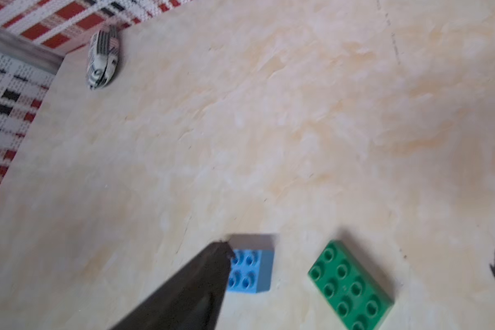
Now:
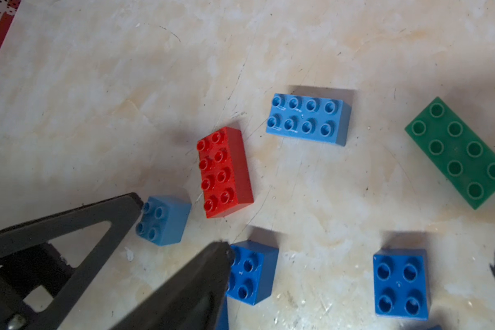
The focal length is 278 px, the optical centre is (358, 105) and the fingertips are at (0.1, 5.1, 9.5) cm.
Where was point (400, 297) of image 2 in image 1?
out of view
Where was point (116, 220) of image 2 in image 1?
out of view
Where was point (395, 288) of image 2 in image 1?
out of view
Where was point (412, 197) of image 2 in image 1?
out of view
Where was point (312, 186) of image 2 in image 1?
out of view
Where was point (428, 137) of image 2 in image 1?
[323, 281]
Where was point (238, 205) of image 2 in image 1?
out of view
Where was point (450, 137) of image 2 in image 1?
[338, 279]
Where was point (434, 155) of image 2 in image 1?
[328, 297]
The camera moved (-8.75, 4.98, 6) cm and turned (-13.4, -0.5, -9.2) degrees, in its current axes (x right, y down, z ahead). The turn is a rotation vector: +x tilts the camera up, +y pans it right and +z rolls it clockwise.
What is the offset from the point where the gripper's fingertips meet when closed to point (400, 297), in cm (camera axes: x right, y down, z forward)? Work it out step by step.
Match in image 1: out of view, so can't triangulate
Depth by eye ≈ 16.5 cm
Right of the camera ≈ 2.5 cm
Down from the camera ≈ 10.6 cm
Offset = (right, down, depth) − fingertips = (2.5, 10.6, 16.5) − (0.1, 5.1, 9.5) = (2.4, 5.5, 7.0) cm
Would the fingertips close on that exact spot? no
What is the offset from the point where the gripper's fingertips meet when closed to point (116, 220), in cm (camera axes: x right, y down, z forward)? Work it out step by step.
Match in image 1: out of view, so can't triangulate
Depth by eye ≈ 17.8 cm
Right of the camera ≈ -15.5 cm
Down from the camera ≈ 6.9 cm
Offset = (right, down, depth) − fingertips = (-15.5, 6.9, 17.8) − (0.1, 5.1, 9.5) = (-15.6, 1.8, 8.3) cm
Would the fingertips close on that exact spot? no
